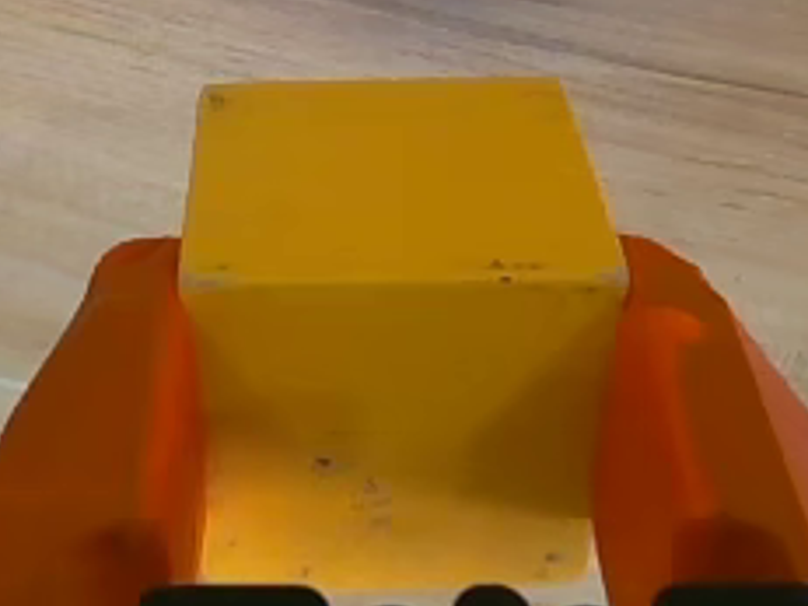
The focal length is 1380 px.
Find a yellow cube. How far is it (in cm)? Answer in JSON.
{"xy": [400, 253], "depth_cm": 12.9}
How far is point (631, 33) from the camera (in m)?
0.217
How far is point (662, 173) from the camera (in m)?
0.230
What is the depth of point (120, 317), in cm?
12.5
